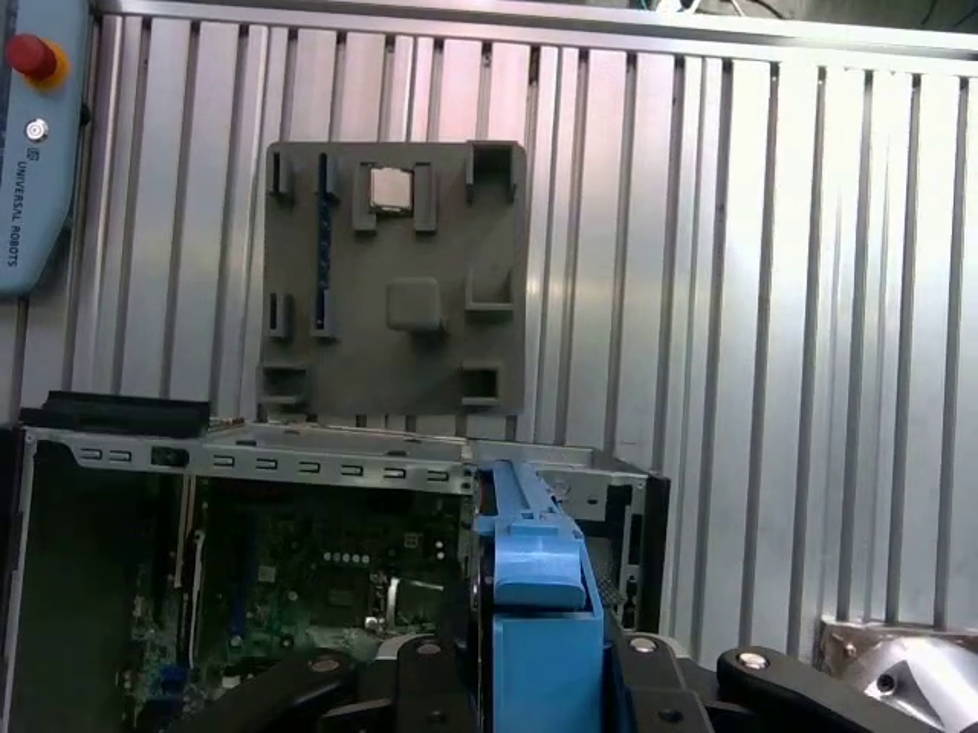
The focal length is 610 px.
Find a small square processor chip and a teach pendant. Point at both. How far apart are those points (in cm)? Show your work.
Small square processor chip: at (390, 188), depth ≈ 47.2 cm
Teach pendant: at (40, 138), depth ≈ 45.2 cm
Difference across the image ≈ 26.3 cm
Depth difference = 47.2 − 45.2 = 2.0 cm
Total distance = √(difference across the image² + depth difference²) = √(26.3² + 2.0²) = 26.4 cm
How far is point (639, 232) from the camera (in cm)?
49.5
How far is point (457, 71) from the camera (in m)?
0.496
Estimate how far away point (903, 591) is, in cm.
49.1
